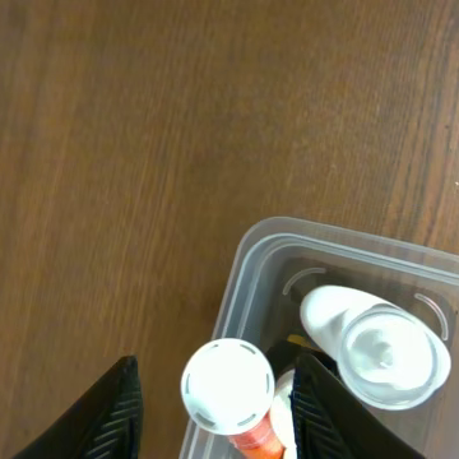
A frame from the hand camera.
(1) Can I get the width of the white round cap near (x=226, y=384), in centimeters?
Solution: around 3.3 cm
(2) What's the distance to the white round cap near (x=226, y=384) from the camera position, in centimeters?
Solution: around 14.8 cm
